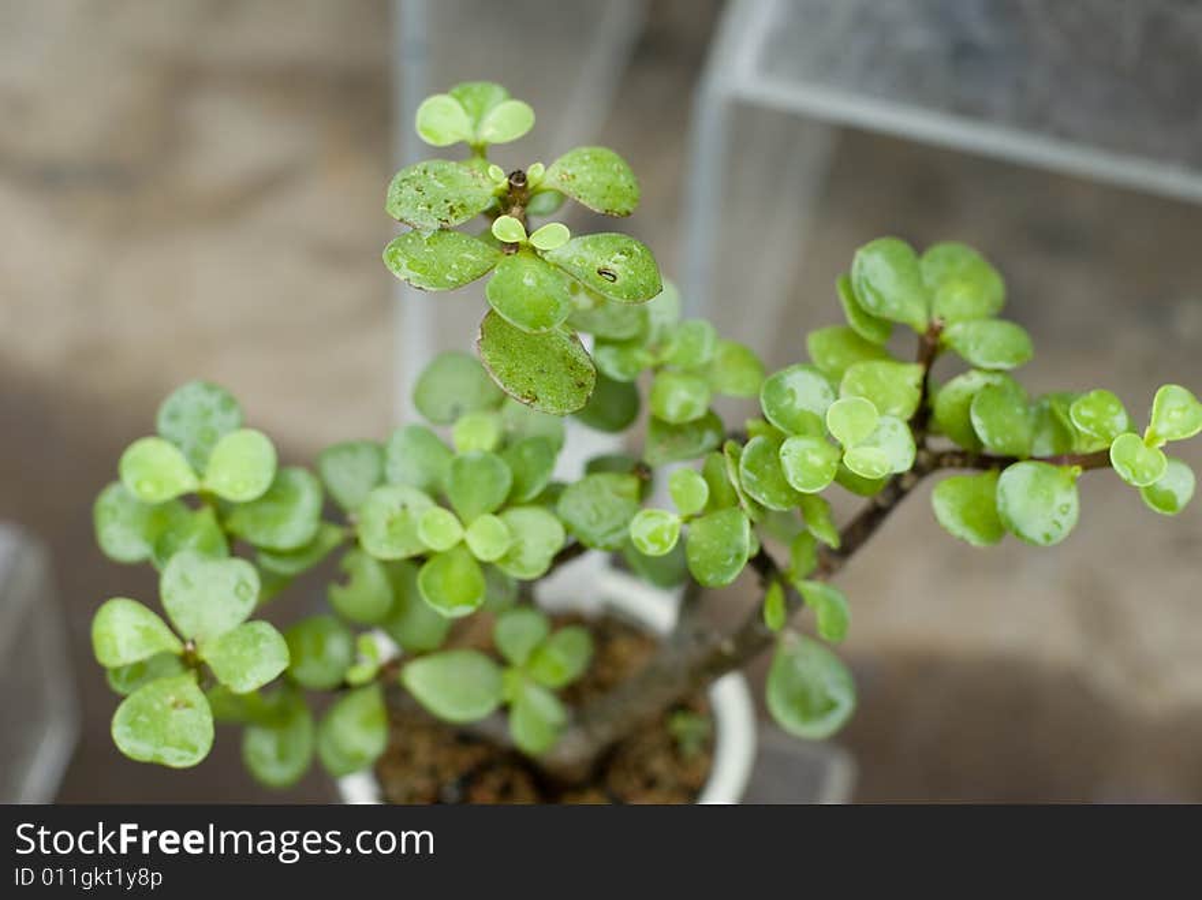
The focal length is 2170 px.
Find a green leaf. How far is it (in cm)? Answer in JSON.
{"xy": [611, 265], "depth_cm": 29.4}
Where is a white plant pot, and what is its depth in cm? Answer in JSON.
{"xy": [719, 697], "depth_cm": 42.9}
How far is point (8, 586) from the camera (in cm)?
48.4
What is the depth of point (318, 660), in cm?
35.7
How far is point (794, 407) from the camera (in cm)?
31.6
